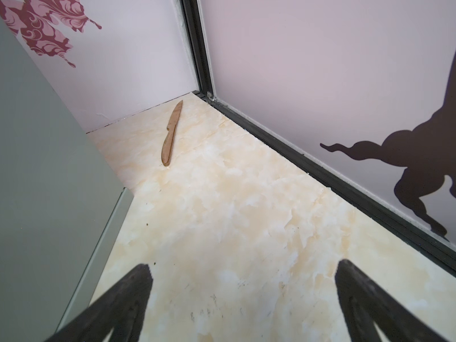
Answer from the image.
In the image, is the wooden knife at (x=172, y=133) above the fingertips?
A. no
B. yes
B
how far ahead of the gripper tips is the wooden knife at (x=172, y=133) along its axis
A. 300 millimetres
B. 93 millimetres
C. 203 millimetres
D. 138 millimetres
A
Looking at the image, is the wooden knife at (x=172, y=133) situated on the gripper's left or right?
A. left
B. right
A
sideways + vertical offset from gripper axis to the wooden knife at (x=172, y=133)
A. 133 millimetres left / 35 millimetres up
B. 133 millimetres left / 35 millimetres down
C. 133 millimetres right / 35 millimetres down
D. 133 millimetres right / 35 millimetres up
B
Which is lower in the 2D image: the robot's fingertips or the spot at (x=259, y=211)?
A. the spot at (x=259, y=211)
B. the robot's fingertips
B
